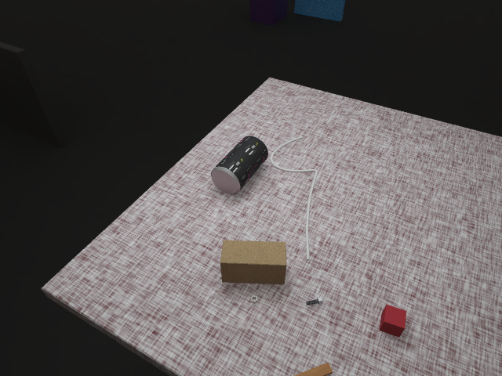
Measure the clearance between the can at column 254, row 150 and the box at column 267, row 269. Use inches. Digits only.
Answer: 6
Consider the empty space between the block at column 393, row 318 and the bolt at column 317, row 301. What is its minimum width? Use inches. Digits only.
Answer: 3
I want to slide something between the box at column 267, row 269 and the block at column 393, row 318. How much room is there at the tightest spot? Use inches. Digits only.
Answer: 6
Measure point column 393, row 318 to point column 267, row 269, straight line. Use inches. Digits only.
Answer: 7
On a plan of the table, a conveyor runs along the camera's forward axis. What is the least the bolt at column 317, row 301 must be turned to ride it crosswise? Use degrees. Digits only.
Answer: 12
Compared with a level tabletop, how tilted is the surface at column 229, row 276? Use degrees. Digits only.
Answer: 90
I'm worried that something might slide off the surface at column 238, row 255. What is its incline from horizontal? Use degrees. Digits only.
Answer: 0
